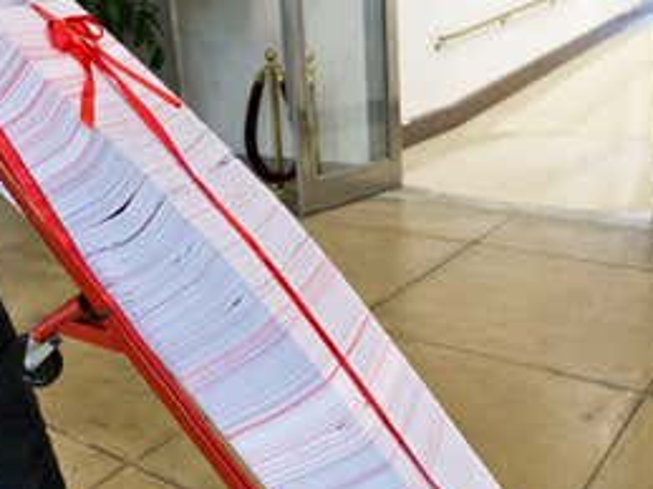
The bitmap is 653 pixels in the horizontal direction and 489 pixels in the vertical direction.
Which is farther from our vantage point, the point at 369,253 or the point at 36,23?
the point at 369,253

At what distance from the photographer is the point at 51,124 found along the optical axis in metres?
1.08

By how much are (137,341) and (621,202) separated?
424cm

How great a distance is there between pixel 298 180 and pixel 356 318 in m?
3.62

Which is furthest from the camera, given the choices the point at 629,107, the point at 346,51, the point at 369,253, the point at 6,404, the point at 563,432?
the point at 629,107

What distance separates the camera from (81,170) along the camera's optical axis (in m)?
1.07

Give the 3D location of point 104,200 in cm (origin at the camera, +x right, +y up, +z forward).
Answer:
(-30, 6, 107)

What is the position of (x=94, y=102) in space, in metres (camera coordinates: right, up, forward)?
(-0.32, 0.19, 1.09)

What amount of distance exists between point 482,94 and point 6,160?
6.84 metres

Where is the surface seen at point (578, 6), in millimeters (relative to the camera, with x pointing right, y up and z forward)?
(3115, 2963, 10480)

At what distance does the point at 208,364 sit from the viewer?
110 centimetres

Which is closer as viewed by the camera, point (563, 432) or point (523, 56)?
point (563, 432)

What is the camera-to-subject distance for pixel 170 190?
1.07 metres

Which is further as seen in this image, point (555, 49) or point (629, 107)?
point (555, 49)

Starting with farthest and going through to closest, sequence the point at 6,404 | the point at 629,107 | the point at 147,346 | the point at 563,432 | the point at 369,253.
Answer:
the point at 629,107 > the point at 369,253 > the point at 563,432 > the point at 6,404 > the point at 147,346

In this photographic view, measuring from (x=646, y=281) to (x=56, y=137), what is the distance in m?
3.16

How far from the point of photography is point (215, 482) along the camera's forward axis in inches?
92.1

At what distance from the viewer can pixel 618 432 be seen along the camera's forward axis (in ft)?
8.25

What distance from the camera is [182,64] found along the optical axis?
6.04m

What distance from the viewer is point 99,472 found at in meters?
2.41

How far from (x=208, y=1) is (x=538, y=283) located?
130 inches

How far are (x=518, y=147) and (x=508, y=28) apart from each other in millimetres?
2161

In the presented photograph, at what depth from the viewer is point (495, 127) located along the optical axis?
710cm
